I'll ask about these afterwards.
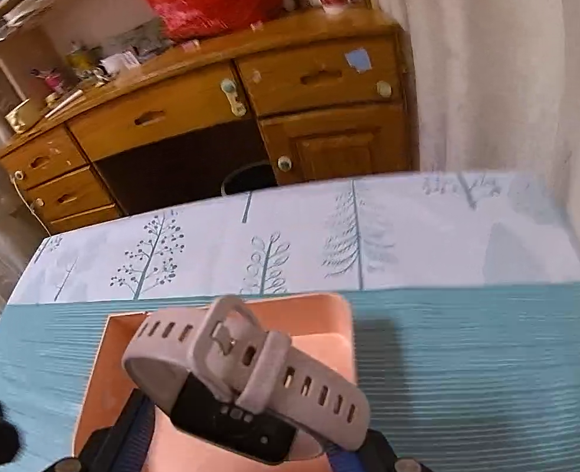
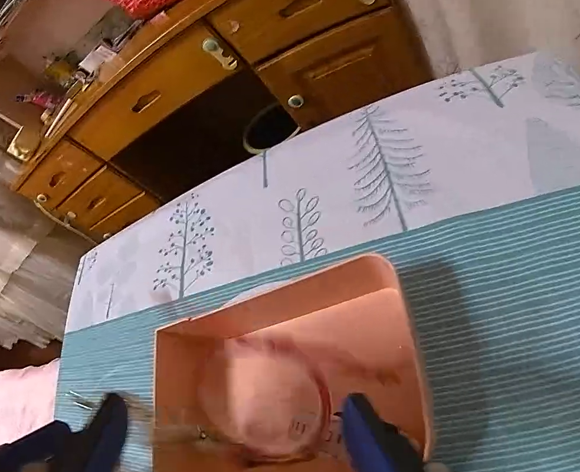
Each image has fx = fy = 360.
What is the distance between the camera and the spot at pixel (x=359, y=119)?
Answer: 12.5 inches
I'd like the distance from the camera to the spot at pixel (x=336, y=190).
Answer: 11.5 inches
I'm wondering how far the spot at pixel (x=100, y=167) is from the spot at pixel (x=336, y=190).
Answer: 33.9 inches
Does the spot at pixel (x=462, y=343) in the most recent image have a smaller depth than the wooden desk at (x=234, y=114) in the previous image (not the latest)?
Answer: yep
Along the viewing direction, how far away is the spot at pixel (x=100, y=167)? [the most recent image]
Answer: 36.1 inches
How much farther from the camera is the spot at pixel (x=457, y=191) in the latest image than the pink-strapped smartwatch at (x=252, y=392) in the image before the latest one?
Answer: 6.3 inches
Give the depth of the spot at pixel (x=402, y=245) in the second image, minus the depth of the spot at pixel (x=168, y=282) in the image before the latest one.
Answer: -3.4 inches
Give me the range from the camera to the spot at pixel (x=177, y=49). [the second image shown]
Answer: 26.4 inches
